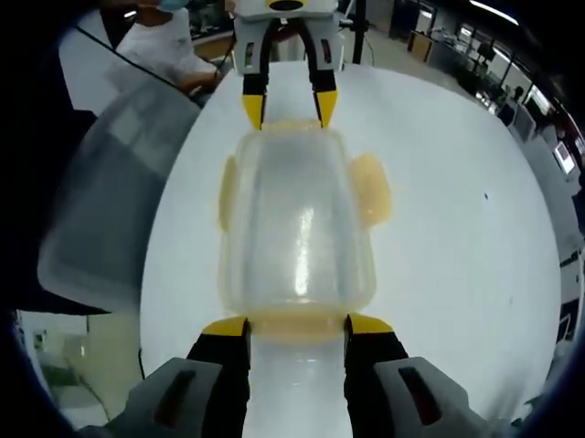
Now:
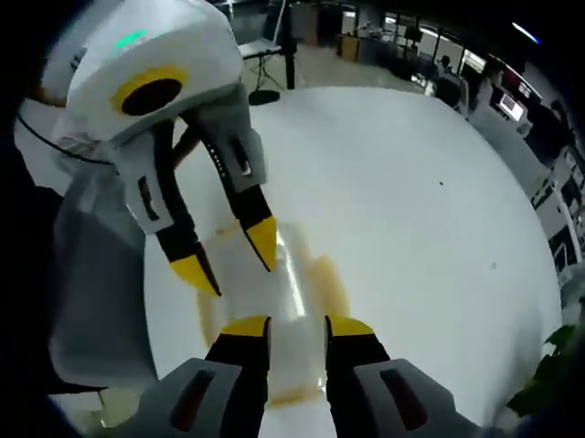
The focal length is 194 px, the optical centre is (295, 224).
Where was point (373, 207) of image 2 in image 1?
[416, 193]
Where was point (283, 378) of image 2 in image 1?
[270, 343]
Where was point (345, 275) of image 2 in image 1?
[370, 251]
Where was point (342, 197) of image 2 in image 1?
[387, 173]
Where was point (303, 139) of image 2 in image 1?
[360, 108]
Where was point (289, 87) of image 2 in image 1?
[354, 61]
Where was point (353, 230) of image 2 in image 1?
[391, 209]
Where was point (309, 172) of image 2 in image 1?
[359, 140]
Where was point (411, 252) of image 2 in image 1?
[442, 252]
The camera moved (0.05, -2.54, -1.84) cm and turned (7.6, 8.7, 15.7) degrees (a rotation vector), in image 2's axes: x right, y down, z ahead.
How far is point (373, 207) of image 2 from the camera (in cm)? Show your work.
Match in image 1: (416, 193)
Lens distortion: too large to triangulate
Depth ≈ 29.0 cm
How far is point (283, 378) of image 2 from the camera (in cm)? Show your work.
Match in image 1: (270, 343)
Lens distortion: too large to triangulate
Depth ≈ 17.7 cm
